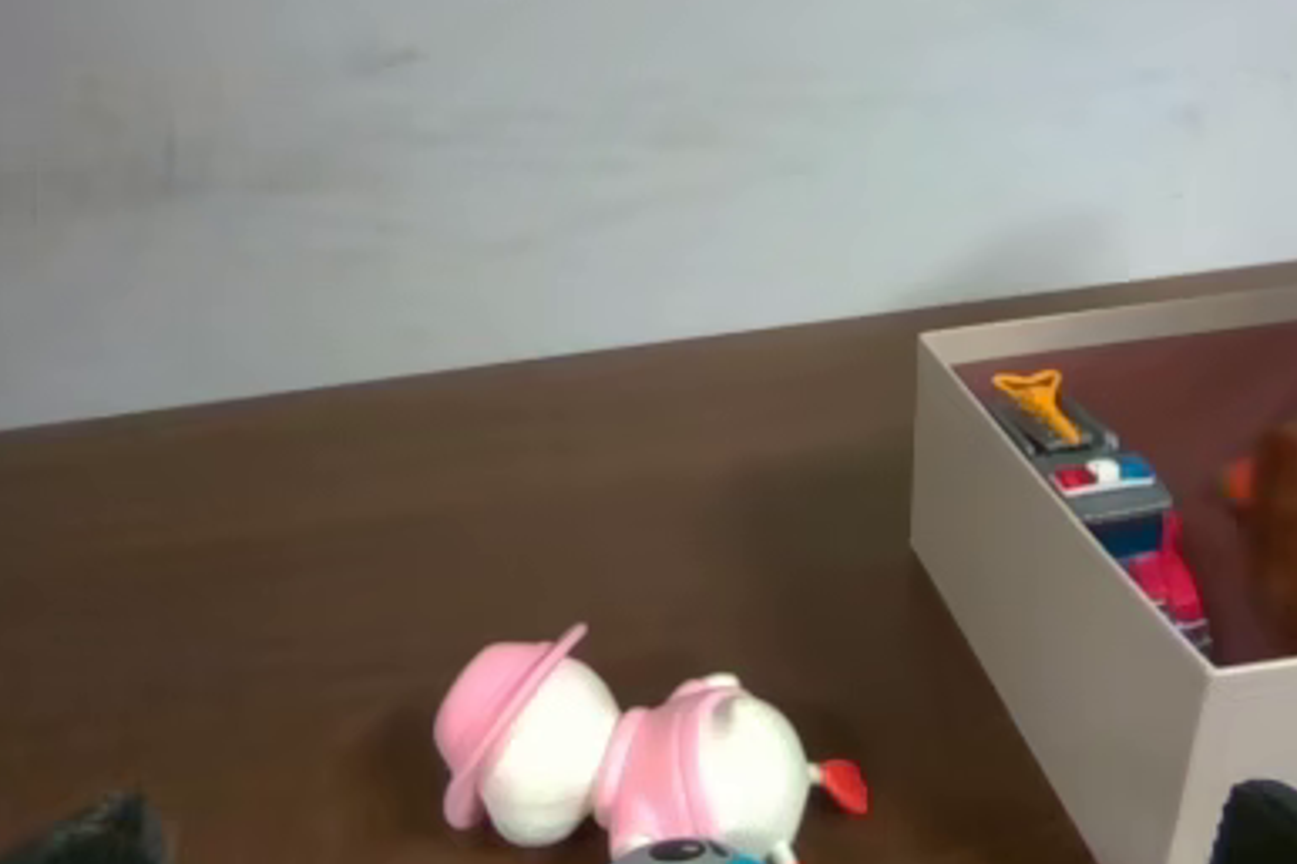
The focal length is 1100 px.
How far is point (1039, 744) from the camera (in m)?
0.33
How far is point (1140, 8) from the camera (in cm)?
60.2
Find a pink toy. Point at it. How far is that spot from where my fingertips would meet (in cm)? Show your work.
Where the fingertips would meet: at (693, 846), depth: about 9.5 cm
Pink toy: at (687, 771), depth: about 28.4 cm
Ahead = object depth - fingertip depth = 28.4 - 9.5 = 18.9 cm
Right of the fingertips: about -0.4 cm
Down from the fingertips: about 4.7 cm
Straight-line distance = sqrt(ahead^2 + right^2 + down^2) = sqrt(18.9^2 + (-0.4)^2 + 4.7^2) = 19.5 cm
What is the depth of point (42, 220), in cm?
54.9
